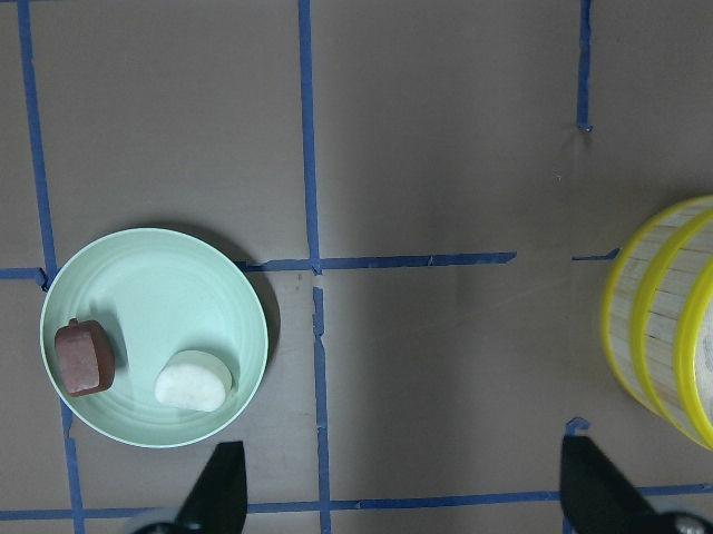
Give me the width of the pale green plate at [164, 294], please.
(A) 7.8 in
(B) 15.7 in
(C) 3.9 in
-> (A) 7.8 in
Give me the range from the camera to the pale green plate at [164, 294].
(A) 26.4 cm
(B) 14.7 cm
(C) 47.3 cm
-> (C) 47.3 cm
